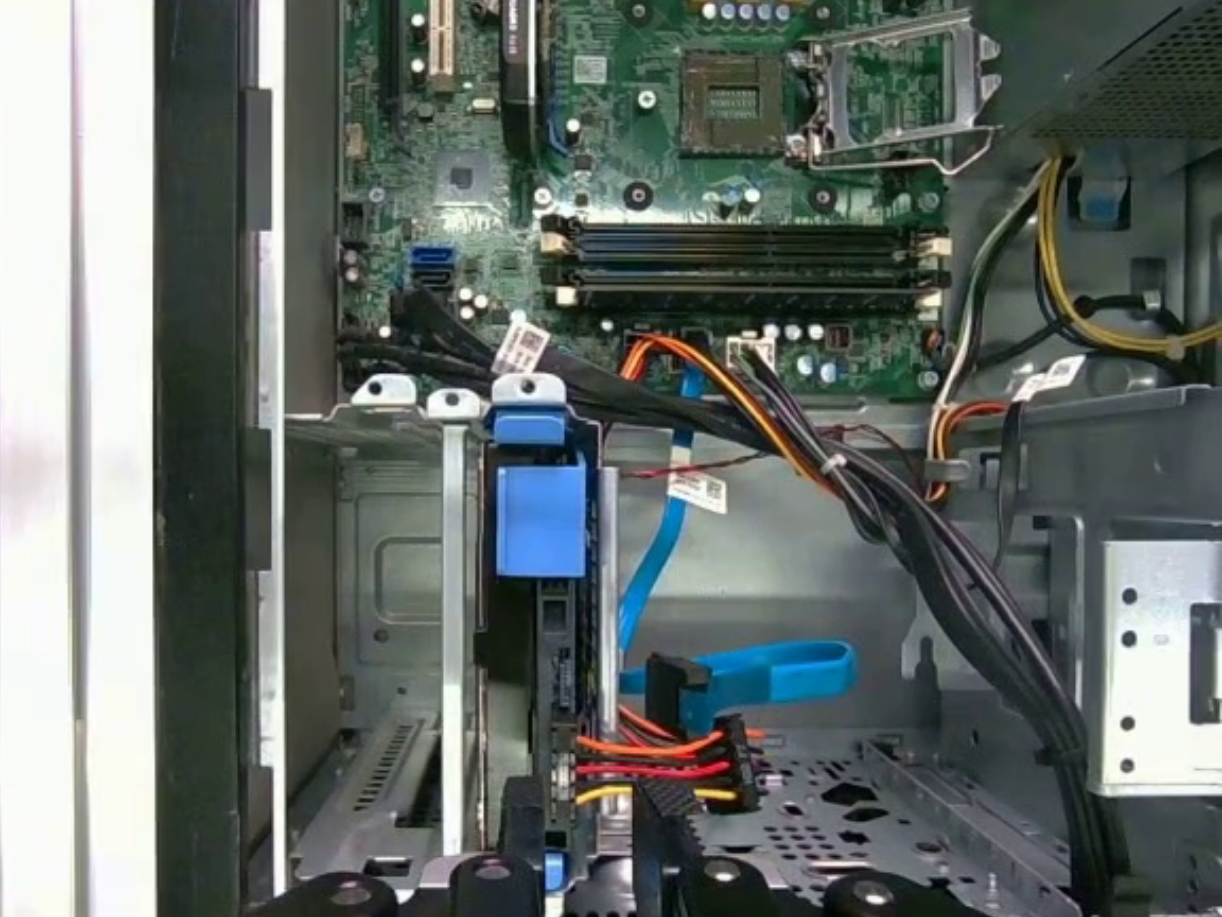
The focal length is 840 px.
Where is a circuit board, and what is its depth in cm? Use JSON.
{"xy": [639, 56], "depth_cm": 34.1}
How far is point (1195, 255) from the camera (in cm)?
34.8
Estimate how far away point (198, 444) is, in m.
0.18
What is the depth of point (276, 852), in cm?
19.2
